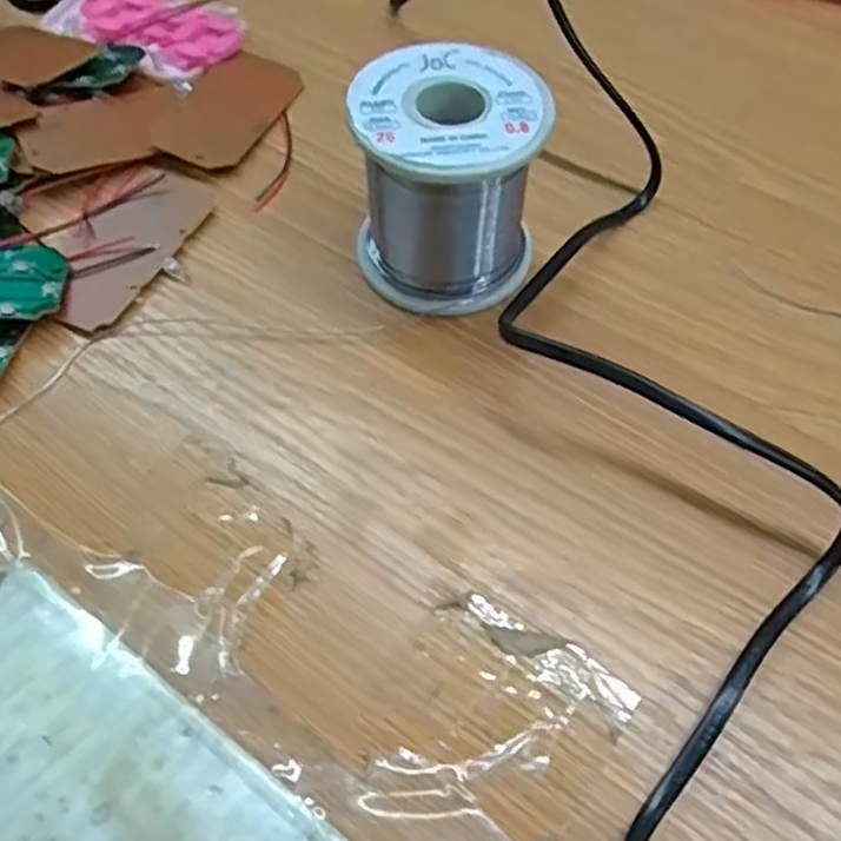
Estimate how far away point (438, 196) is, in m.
0.24
